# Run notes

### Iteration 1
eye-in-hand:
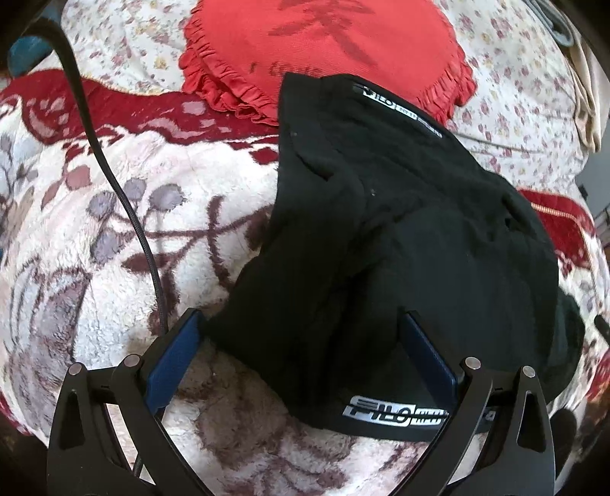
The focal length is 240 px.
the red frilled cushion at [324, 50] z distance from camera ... 18 centimetres
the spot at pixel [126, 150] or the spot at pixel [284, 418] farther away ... the spot at pixel [126, 150]
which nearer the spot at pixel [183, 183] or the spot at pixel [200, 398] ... the spot at pixel [200, 398]

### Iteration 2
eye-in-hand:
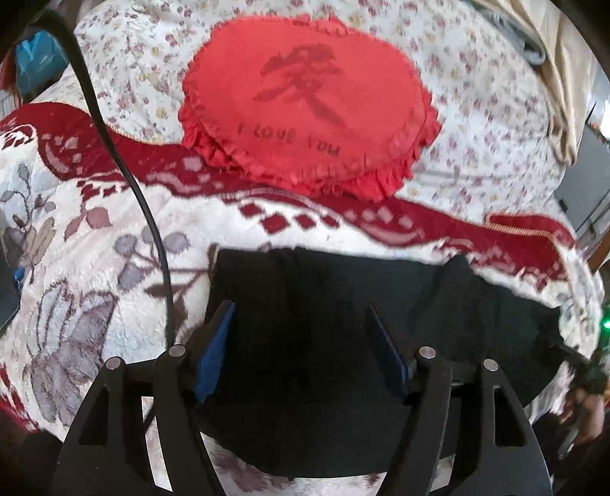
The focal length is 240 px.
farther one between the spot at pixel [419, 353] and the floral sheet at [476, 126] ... the floral sheet at [476, 126]
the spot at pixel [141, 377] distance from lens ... 6 centimetres
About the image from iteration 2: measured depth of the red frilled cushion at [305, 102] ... 25 centimetres
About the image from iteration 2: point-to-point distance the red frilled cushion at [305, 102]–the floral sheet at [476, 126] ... 46 centimetres
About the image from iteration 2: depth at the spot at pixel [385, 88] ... 27 centimetres
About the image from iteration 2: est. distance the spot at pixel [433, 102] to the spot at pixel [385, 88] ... 21 centimetres
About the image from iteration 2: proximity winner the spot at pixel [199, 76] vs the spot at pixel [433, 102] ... the spot at pixel [199, 76]
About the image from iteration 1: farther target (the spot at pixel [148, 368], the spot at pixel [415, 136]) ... the spot at pixel [415, 136]
